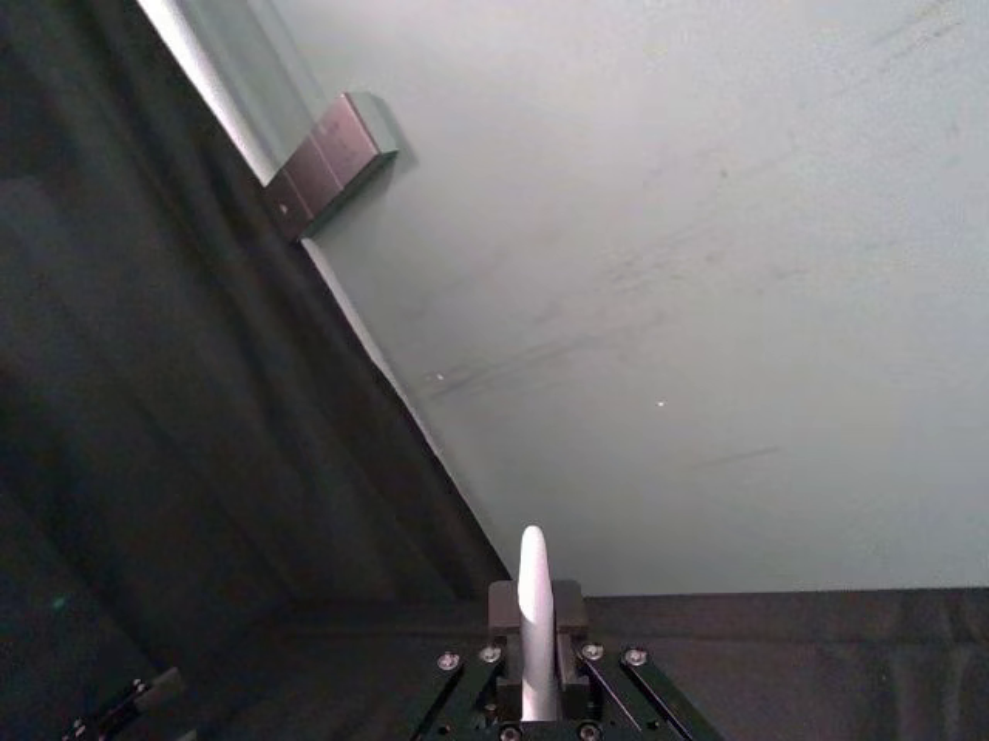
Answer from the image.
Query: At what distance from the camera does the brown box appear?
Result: 792 mm or so.
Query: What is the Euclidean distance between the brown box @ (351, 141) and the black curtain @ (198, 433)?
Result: The distance is about 482 mm.
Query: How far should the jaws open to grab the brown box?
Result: 100 mm, roughly.
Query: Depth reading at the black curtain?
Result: That's 905 mm.
